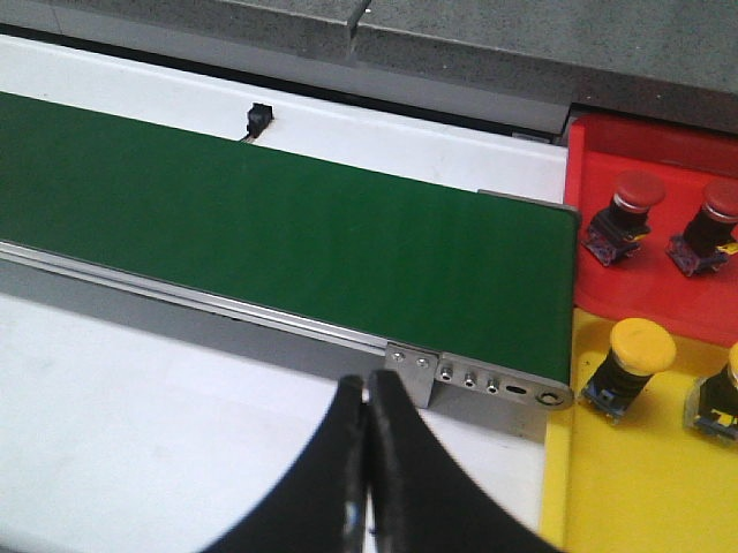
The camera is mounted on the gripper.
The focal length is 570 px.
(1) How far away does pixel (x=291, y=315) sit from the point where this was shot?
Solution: From where the picture was taken, pixel (x=291, y=315) is about 0.360 m away.
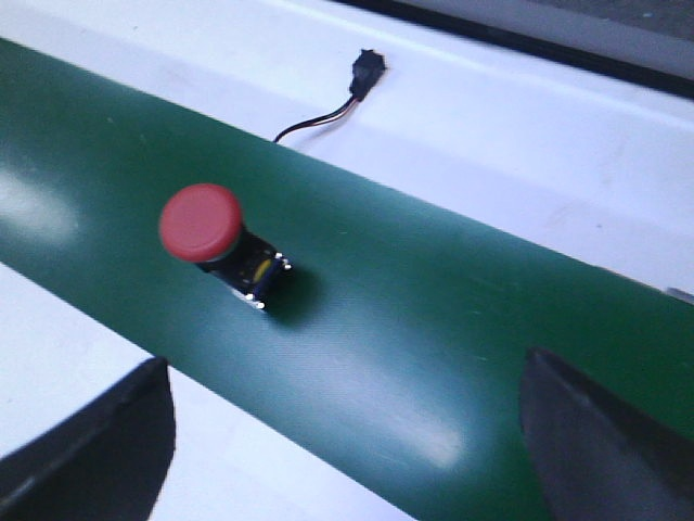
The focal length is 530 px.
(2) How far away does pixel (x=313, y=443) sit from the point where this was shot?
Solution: From where the picture was taken, pixel (x=313, y=443) is about 0.262 m away.
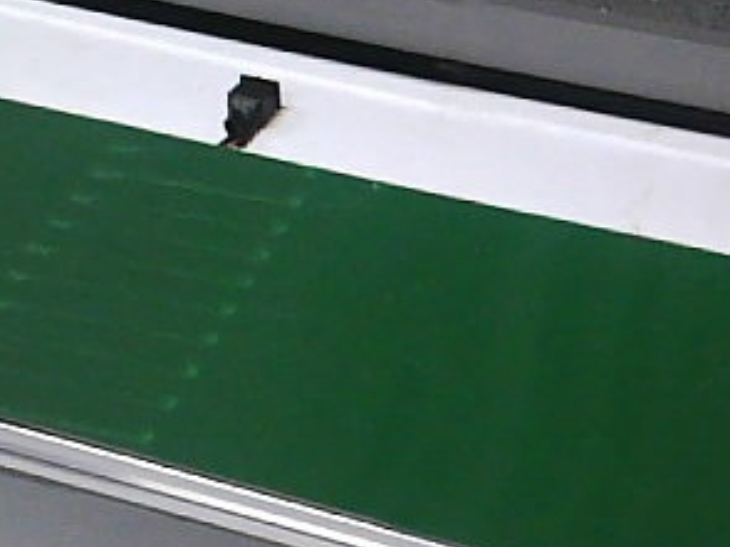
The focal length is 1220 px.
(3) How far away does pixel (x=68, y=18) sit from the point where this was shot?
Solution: From where the picture was taken, pixel (x=68, y=18) is about 0.672 m away.
